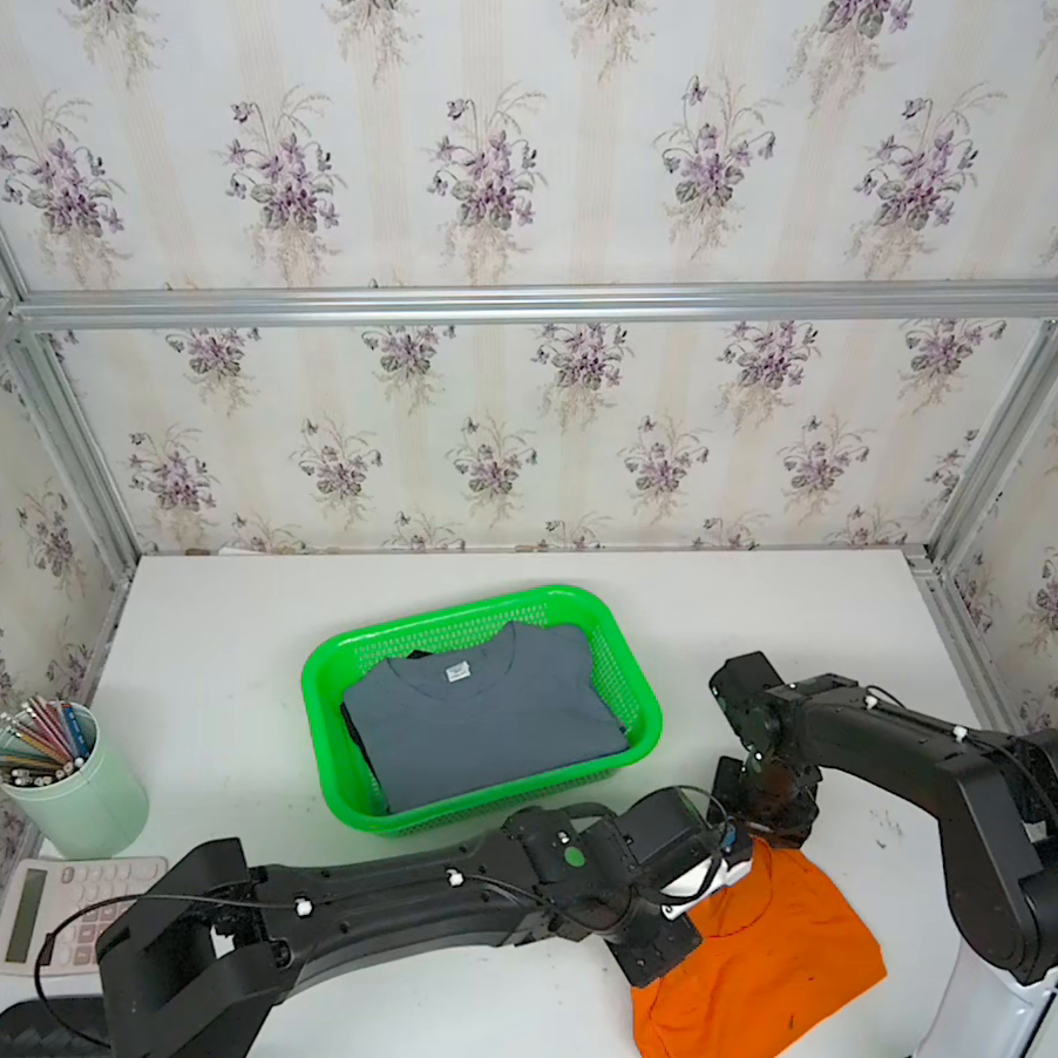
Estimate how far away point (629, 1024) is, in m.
0.793
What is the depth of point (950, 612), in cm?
120.1
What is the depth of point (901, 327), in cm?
102.5
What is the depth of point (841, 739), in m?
0.659
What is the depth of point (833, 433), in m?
1.138
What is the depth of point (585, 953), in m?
0.873
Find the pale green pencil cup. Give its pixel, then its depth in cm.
(54, 759), 89.2 cm
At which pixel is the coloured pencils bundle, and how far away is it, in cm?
(47, 741), 88.3 cm
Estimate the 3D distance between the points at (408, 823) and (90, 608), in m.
0.607
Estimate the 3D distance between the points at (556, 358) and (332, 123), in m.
0.355
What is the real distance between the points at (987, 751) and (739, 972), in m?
0.392
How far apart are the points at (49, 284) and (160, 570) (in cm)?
41.4
